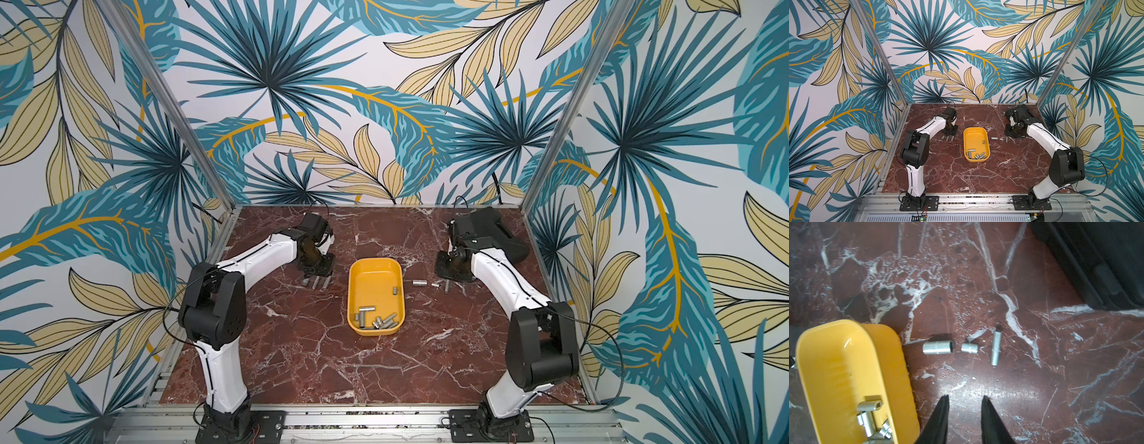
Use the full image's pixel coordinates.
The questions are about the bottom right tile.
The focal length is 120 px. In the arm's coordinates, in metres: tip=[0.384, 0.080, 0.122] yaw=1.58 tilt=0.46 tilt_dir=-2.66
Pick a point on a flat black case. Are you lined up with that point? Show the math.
Flat black case: at (1096, 260)
Going straight down, the gripper lands at: (979, 361)
Offset right in the image ≈ 0.110 m
Offset up in the image ≈ 0.109 m
Image right, in the arm's axes = (cos(yaw), sin(yaw)) = (cos(1.58), sin(1.58)) = (-0.009, 1.000)
Image up, in the arm's axes = (-sin(yaw), cos(yaw)) = (-1.000, -0.009)
Move = offset right * image right + offset up * image up = 0.110 * (-0.009, 1.000) + 0.109 * (-1.000, -0.009) = (-0.110, 0.109) m
New position = tip + move = (0.384, 0.080) + (-0.110, 0.109) = (0.274, 0.189) m
Length of the move = sqrt((-0.110)^2 + 0.109^2) = 0.155 m
Lined up (within 0.02 m)? 0.155 >= 0.02, so no
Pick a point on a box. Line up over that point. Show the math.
Box: at (837, 365)
Going straight down, the gripper lands at: (979, 361)
Offset right in the image ≈ -0.275 m
Offset up in the image ≈ -0.022 m
Image right, in the arm's axes = (cos(yaw), sin(yaw)) = (cos(1.58), sin(1.58)) = (-0.009, 1.000)
Image up, in the arm's axes = (-sin(yaw), cos(yaw)) = (-1.000, -0.009)
Move = offset right * image right + offset up * image up = -0.275 * (-0.009, 1.000) + (-0.022) * (-1.000, -0.009) = (0.024, -0.275) m
New position = tip + move = (0.384, 0.080) + (0.024, -0.275) = (0.408, -0.195) m
Length of the move = sqrt(0.024^2 + (-0.275)^2) = 0.276 m
Lined up before moving (within 0.02 m)? 0.276 >= 0.02, so no
